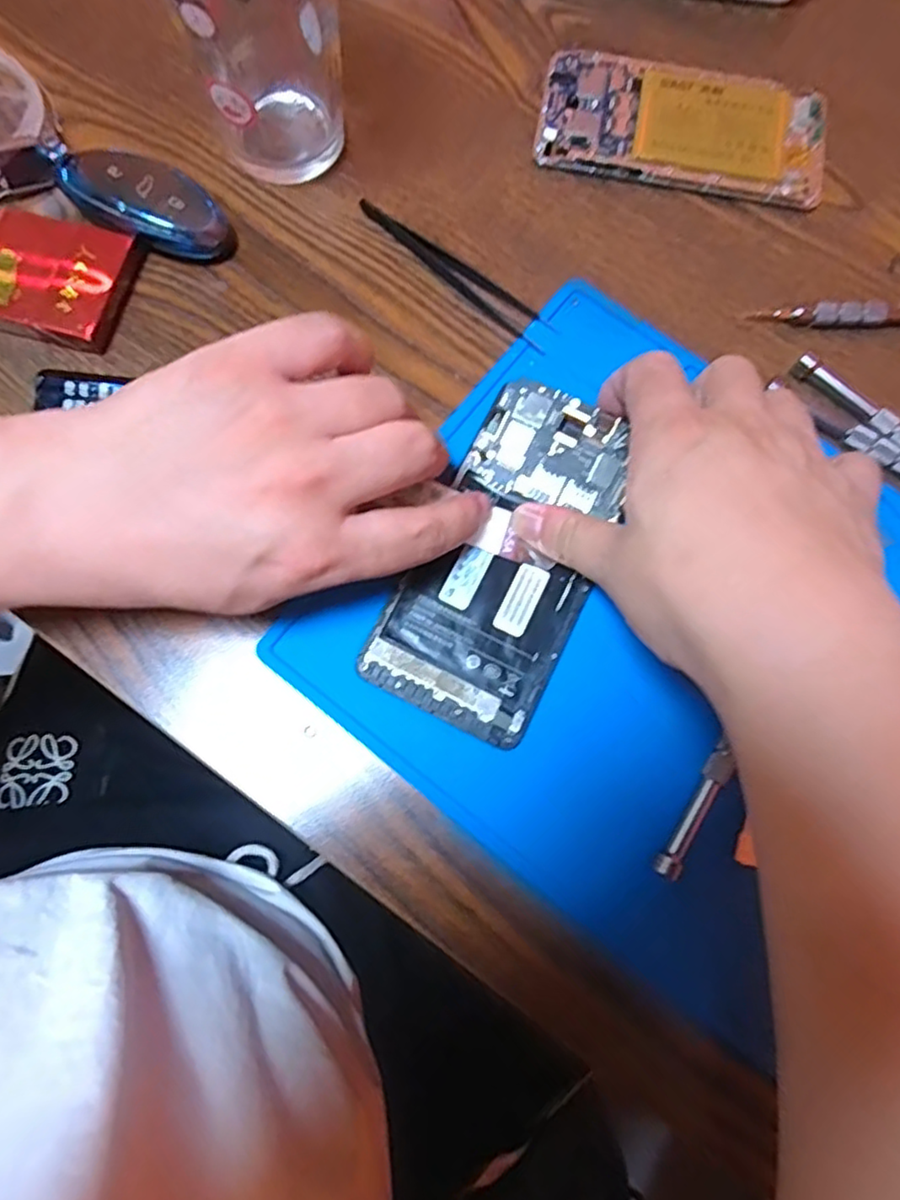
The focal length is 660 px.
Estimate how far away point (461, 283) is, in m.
0.310
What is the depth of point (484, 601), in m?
0.272
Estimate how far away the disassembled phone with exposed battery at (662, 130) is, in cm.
32.9
